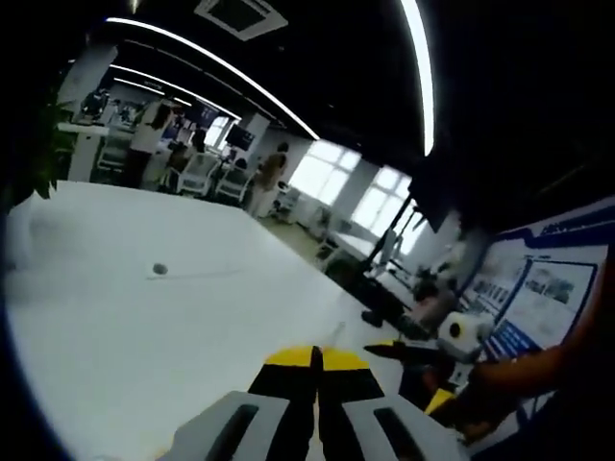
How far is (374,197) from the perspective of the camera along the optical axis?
4.36 meters

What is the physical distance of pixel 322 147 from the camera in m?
4.86

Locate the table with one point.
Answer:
(144, 336)

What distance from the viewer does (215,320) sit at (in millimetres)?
358

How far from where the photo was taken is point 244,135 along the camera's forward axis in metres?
2.91

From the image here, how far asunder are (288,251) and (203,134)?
2300mm

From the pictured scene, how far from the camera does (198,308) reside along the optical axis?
0.35 metres

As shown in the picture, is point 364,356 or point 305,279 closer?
point 364,356

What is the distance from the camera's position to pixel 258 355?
0.34 metres

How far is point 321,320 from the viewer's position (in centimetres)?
57.4

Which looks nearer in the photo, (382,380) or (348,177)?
(382,380)

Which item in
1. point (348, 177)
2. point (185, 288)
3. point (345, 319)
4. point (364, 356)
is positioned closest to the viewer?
point (185, 288)

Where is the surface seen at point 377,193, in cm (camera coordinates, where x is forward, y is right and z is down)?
(434.1, 133.9, -125.6)

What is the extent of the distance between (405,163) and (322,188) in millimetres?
2064

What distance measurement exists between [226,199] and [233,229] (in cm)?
253.5

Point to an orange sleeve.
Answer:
(557, 354)

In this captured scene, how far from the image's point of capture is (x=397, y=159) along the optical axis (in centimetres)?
404.9

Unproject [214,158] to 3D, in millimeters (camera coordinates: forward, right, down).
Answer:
(2153, -1302, -1142)

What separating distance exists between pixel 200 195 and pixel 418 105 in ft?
10.80
